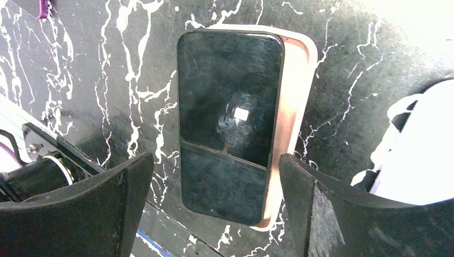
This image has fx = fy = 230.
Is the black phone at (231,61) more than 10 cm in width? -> No.
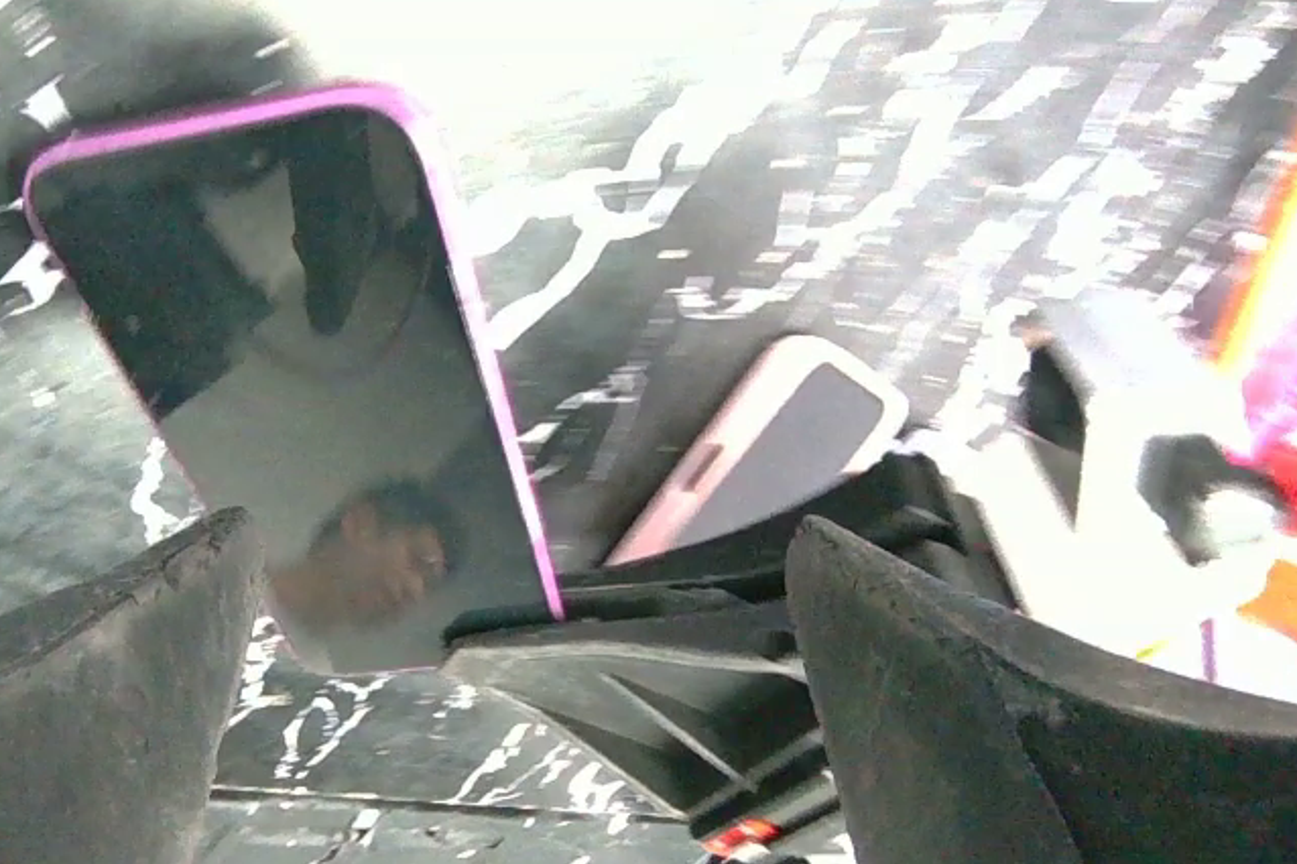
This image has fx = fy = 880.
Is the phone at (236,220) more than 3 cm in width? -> Yes.
